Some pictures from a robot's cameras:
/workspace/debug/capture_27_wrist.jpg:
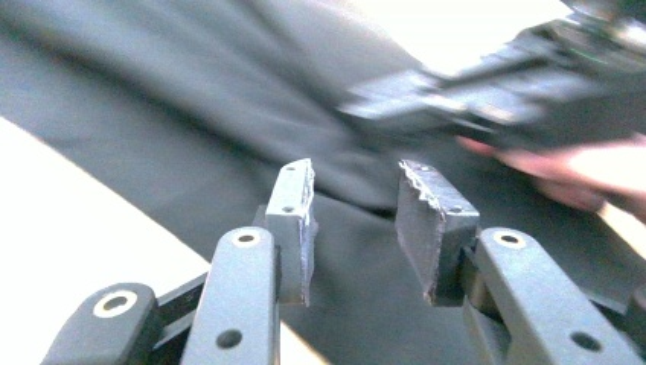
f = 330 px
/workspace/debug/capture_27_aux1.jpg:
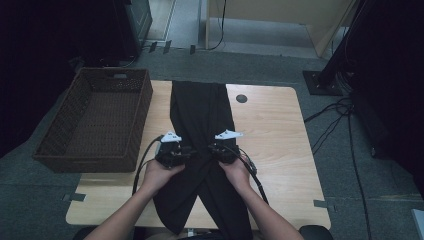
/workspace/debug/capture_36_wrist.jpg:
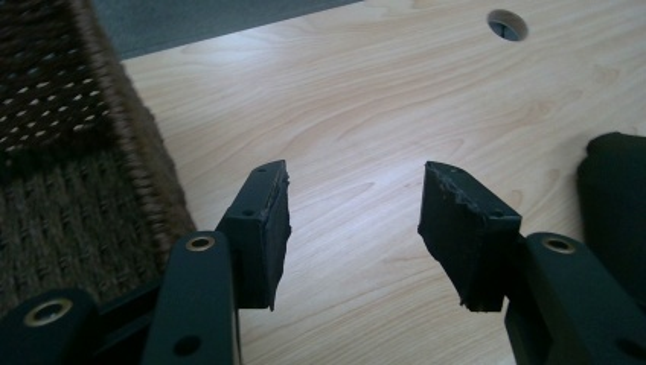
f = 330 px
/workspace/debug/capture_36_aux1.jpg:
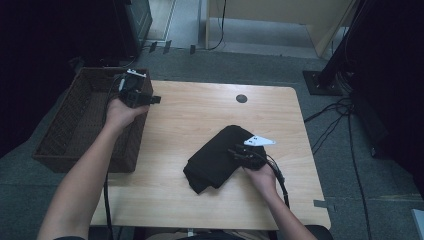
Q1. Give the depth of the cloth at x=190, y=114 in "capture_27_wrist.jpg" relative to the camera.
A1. 162 millimeters

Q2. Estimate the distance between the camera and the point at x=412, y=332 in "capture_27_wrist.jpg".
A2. 142 millimeters

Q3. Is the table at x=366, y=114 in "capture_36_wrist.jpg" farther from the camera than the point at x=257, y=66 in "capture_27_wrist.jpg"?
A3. Yes

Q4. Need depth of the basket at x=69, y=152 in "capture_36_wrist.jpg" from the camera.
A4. 234 millimeters

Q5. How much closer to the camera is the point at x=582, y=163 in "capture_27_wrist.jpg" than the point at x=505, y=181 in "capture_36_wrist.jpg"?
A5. 154 millimeters

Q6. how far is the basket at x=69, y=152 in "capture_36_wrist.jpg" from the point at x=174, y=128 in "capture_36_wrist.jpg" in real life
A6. 73 millimeters

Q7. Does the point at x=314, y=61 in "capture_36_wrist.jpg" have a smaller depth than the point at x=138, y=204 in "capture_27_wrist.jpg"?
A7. No

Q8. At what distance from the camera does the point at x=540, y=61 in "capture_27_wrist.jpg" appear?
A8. 147 millimeters

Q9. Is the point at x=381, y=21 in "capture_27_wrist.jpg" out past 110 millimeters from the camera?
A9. Yes

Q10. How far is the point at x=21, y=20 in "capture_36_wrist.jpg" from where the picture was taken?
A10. 168 millimeters

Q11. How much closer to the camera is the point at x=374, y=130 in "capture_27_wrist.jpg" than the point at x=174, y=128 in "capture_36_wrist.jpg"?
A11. 96 millimeters

